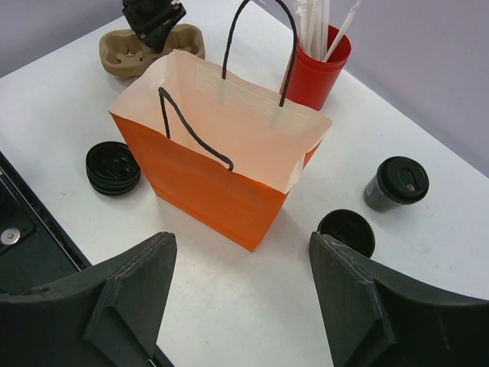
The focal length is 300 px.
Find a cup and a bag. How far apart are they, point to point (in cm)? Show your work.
Cup: pixel (344, 225), depth ≈ 49.4 cm
Bag: pixel (219, 114), depth ≈ 41.0 cm
Difference across the image ≈ 25.7 cm
Depth difference = 49.4 - 41.0 = 8.4 cm
Straight-line distance = √(difference across the image² + depth difference²) = √(25.7² + 8.4²) = 27.0 cm
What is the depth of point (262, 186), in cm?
30.5
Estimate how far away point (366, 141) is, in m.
0.66
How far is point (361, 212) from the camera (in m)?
0.59
